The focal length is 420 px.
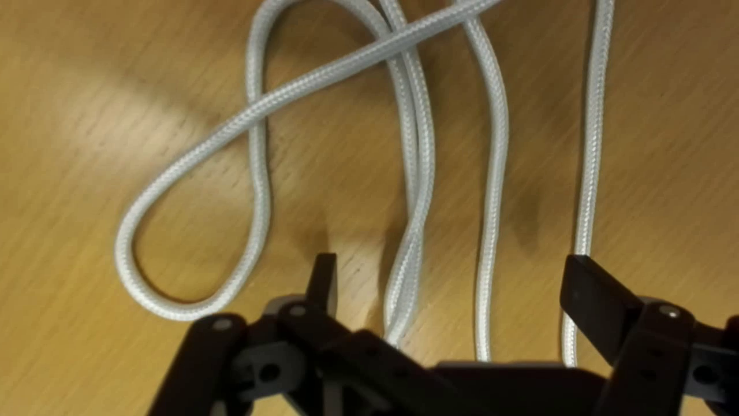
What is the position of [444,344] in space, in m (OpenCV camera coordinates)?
(0.032, 0.060, 0.188)

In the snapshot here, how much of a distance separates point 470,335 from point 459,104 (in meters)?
0.10

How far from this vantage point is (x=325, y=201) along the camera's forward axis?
167 mm

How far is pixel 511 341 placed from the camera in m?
0.19

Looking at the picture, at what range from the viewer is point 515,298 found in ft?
0.61

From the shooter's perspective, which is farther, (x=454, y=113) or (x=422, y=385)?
(x=454, y=113)

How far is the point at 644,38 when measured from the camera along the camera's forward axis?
0.539 feet

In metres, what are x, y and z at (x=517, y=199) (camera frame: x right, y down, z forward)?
(0.060, -0.004, 0.175)

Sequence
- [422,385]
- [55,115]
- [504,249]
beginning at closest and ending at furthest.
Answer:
[422,385], [55,115], [504,249]

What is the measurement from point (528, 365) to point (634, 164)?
122 millimetres

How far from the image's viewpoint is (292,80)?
152 mm

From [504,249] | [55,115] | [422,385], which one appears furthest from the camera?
[504,249]

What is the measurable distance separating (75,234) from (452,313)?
0.15 meters

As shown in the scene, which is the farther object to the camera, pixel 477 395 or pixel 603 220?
pixel 603 220

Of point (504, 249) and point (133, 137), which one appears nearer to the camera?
point (133, 137)

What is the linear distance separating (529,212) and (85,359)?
19.1 cm

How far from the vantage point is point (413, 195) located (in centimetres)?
16.8

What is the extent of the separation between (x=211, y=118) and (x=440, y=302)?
11.8cm

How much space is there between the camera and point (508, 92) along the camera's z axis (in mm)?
164

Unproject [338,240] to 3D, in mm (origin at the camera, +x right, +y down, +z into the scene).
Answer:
(-13, 12, 171)

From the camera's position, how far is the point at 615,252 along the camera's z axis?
0.18m

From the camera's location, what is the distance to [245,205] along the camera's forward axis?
0.16m

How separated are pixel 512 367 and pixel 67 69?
16.7 cm
